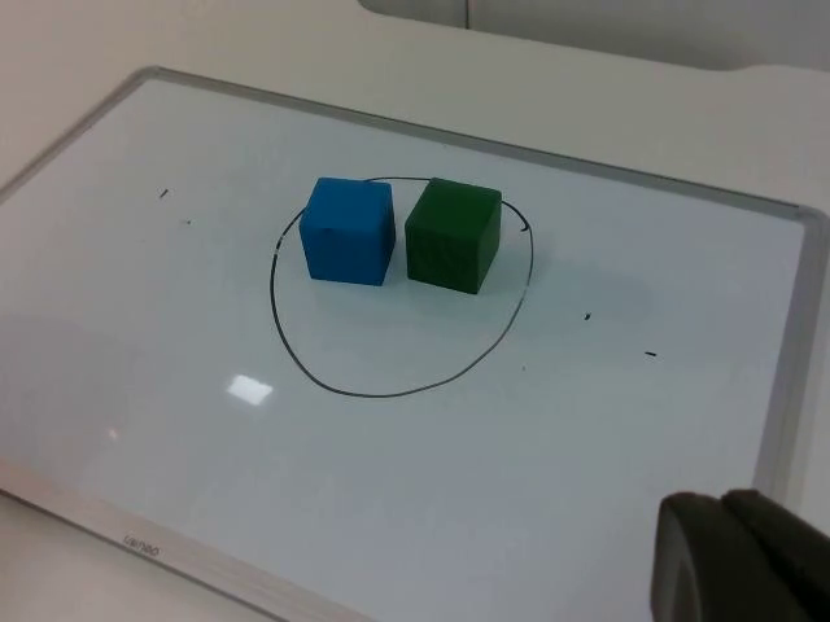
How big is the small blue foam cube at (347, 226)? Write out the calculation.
True size ≈ 6.7 cm
Opposite edges: (342, 282), (352, 180)
Apparent size = √((352 − 342)² + (282 − 180)²) = 102 px
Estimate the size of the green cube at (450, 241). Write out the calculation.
True size ≈ 6.7 cm
Opposite edges: (441, 286), (462, 184)
Apparent size = √((462 − 441)² + (286 − 184)²) = 104 px
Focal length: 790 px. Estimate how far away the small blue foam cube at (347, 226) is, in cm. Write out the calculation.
Distance = focal length × true size / apparent size = 790 × 6.7 / 102 = 51.9 cm
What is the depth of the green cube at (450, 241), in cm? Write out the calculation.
Distance = focal length × true size / apparent size = 790 × 6.7 / 104 = 50.9 cm
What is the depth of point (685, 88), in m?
0.668
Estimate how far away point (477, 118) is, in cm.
65.5
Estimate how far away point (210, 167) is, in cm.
62.1
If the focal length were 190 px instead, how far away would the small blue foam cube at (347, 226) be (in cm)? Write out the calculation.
Distance = focal length × true size / apparent size = 190 × 6.7 / 102 = 12.5 cm
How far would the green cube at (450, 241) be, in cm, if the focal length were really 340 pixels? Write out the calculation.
Distance = focal length × true size / apparent size = 340 × 6.7 / 104 = 21.9 cm
